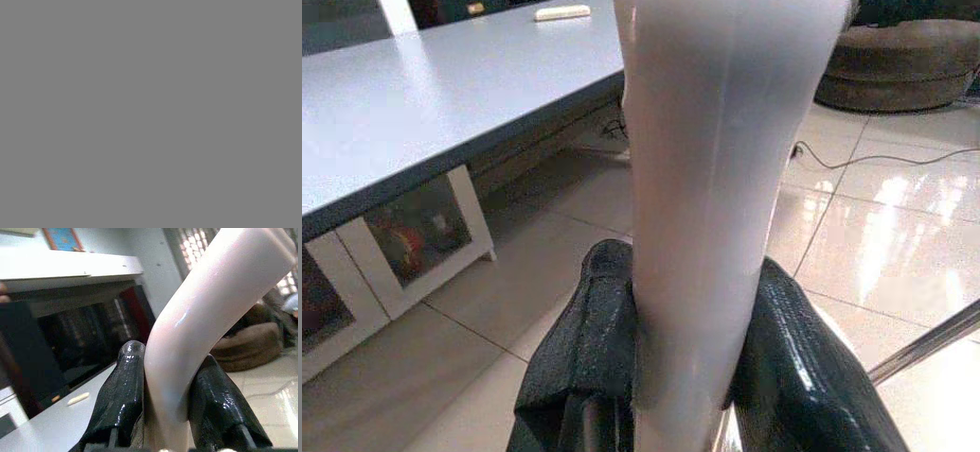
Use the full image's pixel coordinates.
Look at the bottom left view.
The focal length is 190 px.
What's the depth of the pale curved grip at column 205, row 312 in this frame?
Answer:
6.2 centimetres
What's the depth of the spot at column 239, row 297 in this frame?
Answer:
6.1 centimetres
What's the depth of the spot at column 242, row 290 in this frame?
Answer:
6.1 centimetres
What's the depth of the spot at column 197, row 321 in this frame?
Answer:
6.3 centimetres
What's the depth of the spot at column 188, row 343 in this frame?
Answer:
6.4 centimetres
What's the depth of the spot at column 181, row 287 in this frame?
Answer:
6.9 centimetres
